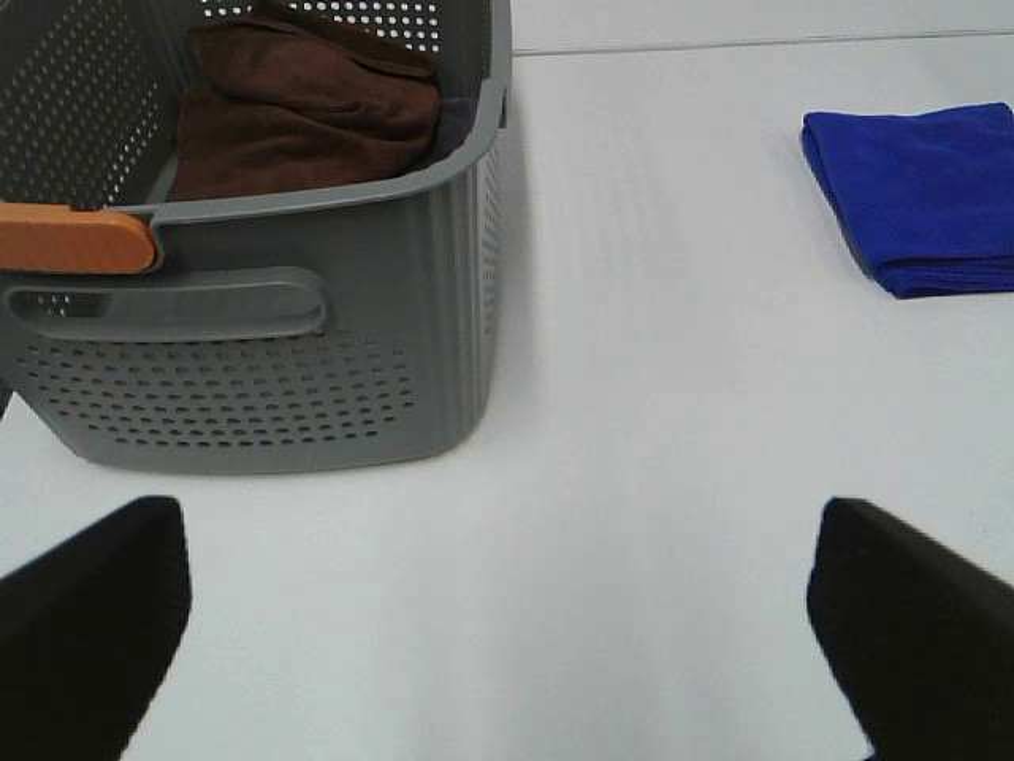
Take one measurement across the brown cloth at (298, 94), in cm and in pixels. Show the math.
Real span ≈ 17.9 cm
Edges: (180, 104), (439, 83)
Apparent span = √((439 − 180)² + (104 − 83)²) = 260 px
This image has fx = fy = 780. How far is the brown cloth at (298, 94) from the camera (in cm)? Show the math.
Depth = focal length × real span / apparent span = 780 × 17.9 / 260 = 53.7 cm
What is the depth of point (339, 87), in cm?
51.5
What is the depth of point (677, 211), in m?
0.520
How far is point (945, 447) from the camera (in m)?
0.399
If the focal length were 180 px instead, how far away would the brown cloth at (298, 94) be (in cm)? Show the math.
Depth = focal length × real span / apparent span = 180 × 17.9 / 260 = 12.4 cm
